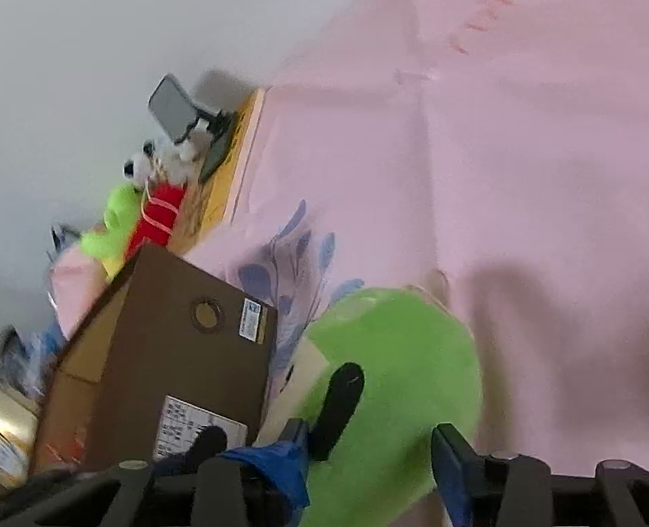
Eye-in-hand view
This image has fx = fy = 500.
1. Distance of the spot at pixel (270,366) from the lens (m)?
It's 0.342 m away.
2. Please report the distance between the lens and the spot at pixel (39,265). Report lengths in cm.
Maybe 110.8 cm.
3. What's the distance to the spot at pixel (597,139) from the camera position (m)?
It's roughly 0.201 m from the lens.
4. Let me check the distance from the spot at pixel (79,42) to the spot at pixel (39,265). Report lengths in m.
The distance is about 0.659 m.
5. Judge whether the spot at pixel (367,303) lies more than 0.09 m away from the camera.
yep
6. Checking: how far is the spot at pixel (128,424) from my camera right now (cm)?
Roughly 26.4 cm.
